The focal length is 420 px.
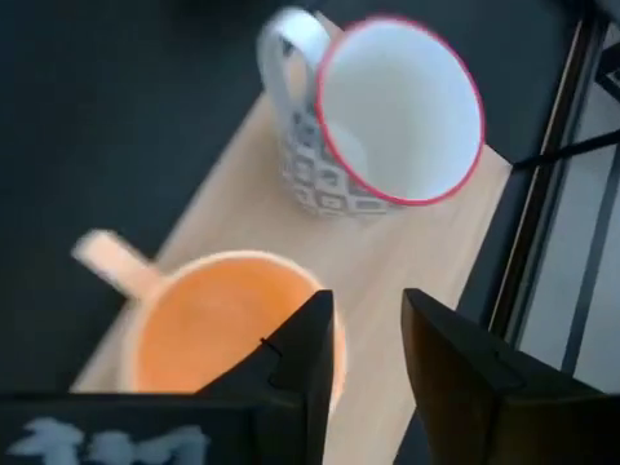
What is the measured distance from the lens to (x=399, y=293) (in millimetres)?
274

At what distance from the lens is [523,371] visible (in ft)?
0.21

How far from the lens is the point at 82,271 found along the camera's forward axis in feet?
0.71

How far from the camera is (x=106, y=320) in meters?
0.22

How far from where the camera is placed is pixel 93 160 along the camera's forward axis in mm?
224

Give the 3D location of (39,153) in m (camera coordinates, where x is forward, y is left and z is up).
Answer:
(0.216, 0.135, 0.040)

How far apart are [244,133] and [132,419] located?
22.4 cm

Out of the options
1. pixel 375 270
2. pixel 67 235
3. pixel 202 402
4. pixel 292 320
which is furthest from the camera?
pixel 375 270

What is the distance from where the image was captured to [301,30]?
17.0 centimetres

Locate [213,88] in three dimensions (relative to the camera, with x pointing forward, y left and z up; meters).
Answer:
(0.249, 0.056, 0.084)

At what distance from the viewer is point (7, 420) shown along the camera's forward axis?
1.48 inches

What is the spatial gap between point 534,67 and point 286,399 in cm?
38.9

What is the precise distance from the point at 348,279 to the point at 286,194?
2.55 inches

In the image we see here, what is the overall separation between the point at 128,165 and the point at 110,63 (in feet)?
0.18

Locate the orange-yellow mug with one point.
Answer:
(215, 328)

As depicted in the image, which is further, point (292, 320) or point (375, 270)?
point (375, 270)

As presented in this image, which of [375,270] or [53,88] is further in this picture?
[375,270]

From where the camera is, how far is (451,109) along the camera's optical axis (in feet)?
0.61
